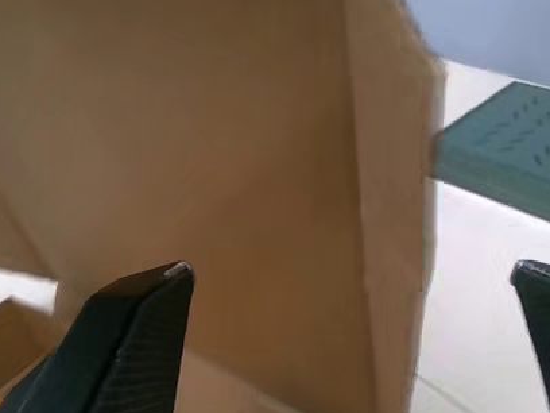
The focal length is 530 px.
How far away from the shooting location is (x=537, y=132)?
0.437m

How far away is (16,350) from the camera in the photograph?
0.986 feet

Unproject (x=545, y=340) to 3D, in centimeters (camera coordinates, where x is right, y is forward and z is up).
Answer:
(4.7, 8.7, -2.3)

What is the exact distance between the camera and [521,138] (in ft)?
1.419

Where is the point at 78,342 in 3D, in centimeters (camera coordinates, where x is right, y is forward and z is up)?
(-2.5, 6.9, -1.7)

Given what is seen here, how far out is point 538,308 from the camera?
89 millimetres

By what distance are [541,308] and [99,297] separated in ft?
0.239

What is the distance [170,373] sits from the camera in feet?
0.280

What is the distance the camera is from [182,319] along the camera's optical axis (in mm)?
96

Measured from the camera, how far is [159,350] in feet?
0.268

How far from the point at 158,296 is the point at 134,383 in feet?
0.055

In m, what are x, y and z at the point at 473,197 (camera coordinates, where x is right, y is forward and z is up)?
(0.160, 0.415, 0.007)

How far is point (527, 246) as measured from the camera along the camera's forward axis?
1.177 feet

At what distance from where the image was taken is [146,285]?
0.087m

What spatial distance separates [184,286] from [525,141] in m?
0.405
